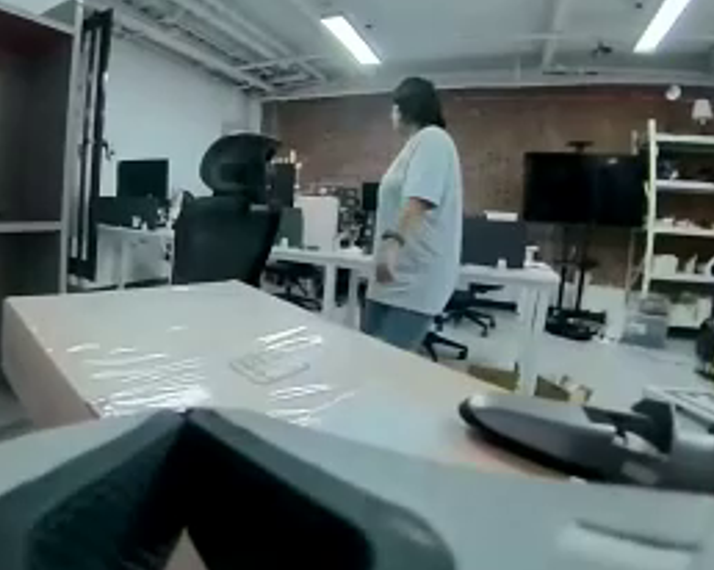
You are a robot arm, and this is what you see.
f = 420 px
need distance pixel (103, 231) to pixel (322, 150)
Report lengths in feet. 9.0
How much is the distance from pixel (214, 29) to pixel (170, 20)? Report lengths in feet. 1.7
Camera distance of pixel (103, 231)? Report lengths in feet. 10.8
